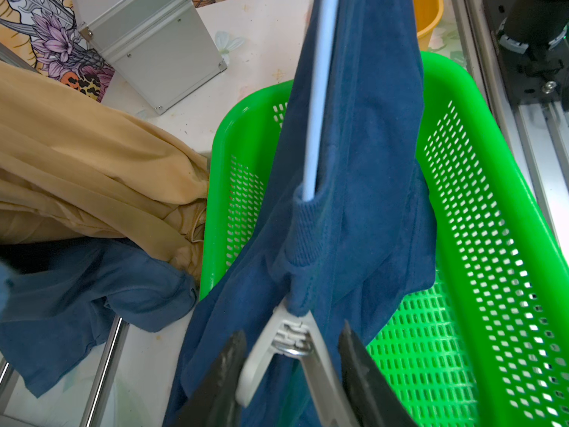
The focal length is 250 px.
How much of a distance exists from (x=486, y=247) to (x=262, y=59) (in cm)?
44.8

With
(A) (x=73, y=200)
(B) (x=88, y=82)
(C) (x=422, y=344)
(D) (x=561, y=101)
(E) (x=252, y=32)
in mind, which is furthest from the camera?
(B) (x=88, y=82)

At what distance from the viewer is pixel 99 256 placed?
0.311 metres

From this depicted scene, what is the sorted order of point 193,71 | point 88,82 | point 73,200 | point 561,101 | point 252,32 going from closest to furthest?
1. point 73,200
2. point 561,101
3. point 193,71
4. point 252,32
5. point 88,82

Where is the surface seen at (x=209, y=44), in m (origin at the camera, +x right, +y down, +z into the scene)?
(-0.131, -0.277, 0.441)

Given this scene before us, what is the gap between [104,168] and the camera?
0.990 ft

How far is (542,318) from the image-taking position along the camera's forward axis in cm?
16.7

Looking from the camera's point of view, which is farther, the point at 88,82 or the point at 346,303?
the point at 88,82

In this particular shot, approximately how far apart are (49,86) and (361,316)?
40.1 centimetres

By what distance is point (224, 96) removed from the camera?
1.516ft

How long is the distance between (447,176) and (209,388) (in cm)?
27.5

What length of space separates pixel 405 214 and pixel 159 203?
296 millimetres

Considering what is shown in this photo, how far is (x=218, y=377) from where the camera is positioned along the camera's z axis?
0.074m

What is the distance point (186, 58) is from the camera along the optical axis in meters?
0.439

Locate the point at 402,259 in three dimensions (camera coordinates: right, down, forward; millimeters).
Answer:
(122, 44, 260)

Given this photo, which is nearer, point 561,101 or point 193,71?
point 561,101

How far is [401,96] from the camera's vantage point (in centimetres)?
21.5

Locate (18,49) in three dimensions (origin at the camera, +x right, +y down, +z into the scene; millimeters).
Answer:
(-461, -268, 452)

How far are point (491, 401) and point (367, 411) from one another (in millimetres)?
235

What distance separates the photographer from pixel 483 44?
0.335 m

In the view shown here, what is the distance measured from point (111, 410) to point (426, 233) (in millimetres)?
409

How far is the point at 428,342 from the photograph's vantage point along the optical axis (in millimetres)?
245

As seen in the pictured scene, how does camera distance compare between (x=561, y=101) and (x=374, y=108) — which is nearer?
(x=374, y=108)
